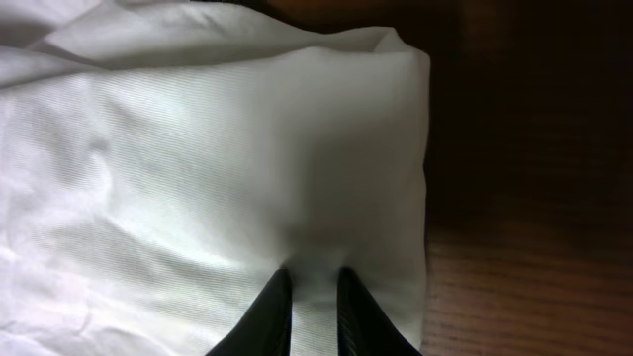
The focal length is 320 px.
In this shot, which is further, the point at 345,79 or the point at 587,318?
the point at 587,318

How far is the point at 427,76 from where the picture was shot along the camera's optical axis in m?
0.09

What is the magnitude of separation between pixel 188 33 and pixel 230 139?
0.04 meters

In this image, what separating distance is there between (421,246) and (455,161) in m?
0.03

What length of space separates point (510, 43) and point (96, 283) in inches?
6.42

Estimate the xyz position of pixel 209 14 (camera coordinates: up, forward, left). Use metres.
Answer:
(0.051, 0.100, 0.033)

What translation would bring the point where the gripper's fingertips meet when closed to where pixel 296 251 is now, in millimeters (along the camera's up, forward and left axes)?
(13, 1, 5)

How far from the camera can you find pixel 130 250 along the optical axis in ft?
0.36

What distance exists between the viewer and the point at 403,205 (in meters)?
0.09

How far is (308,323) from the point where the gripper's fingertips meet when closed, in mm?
13

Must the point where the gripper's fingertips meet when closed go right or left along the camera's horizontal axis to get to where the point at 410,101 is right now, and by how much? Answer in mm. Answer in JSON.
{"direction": "right", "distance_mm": 27}

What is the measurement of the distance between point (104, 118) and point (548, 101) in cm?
14.5

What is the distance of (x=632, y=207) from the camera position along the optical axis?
0.10 meters

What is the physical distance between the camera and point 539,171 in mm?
103

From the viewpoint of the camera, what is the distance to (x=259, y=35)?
9.9 cm

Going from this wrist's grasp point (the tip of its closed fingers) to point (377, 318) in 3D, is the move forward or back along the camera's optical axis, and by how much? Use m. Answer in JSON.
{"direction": "back", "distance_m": 0.030}

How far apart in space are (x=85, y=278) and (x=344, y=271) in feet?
0.32

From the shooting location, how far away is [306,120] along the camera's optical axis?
0.295 feet

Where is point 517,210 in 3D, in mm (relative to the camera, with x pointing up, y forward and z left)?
(-11, 107, -68)

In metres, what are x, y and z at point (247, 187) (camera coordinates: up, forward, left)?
(-0.003, 0.096, 0.020)

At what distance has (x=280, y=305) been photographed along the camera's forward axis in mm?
72

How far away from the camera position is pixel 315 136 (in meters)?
0.09

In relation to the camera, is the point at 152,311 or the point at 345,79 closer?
the point at 345,79

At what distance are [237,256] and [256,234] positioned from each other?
10 mm
